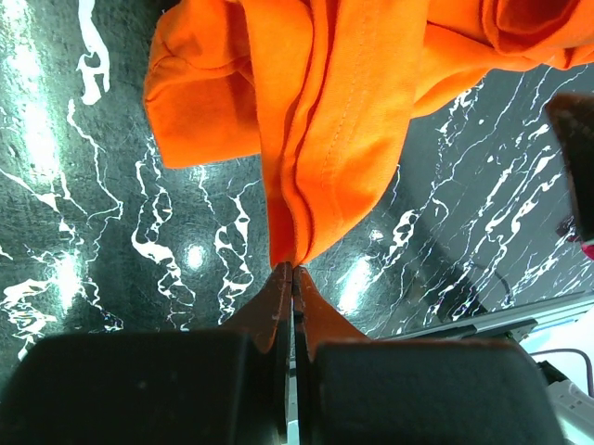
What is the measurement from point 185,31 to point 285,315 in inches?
4.42

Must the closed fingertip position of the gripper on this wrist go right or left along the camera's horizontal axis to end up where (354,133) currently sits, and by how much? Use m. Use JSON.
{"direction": "right", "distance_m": 0.025}

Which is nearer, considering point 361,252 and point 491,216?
point 361,252

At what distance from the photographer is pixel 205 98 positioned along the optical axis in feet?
0.520

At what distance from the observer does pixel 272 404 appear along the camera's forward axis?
0.058 meters

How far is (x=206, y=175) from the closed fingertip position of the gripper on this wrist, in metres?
0.107

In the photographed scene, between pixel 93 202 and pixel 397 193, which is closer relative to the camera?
pixel 93 202

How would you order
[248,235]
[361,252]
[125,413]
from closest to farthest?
[125,413], [248,235], [361,252]

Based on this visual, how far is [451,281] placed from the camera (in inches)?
17.33

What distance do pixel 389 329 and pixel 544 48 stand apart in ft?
1.162

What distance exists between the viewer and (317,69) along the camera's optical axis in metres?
0.133

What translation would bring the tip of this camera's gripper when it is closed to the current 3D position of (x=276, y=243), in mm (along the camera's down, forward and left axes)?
(-12, 1, 7)

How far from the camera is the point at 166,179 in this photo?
0.710ft

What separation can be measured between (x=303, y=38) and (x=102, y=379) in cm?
13.0

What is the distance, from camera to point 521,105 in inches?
11.56

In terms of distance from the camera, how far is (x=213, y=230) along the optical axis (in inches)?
10.00

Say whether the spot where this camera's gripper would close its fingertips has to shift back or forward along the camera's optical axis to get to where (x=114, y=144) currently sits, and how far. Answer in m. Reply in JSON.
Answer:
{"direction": "forward", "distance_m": 0.043}

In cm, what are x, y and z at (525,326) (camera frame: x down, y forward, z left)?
(18.0, 64.0, -40.6)

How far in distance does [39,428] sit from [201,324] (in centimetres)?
29.9

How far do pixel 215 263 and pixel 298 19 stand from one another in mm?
189

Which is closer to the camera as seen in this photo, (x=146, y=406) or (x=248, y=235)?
(x=146, y=406)

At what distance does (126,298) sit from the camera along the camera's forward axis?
26.3 cm

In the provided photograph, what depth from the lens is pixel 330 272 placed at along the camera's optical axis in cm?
33.6

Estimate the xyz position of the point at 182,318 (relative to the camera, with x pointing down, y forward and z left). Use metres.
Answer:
(0.077, 0.298, 0.096)

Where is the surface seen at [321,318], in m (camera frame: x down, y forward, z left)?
(0.022, 0.088, -0.006)

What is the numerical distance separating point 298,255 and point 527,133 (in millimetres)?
288

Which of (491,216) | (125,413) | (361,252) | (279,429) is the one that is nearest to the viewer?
(125,413)
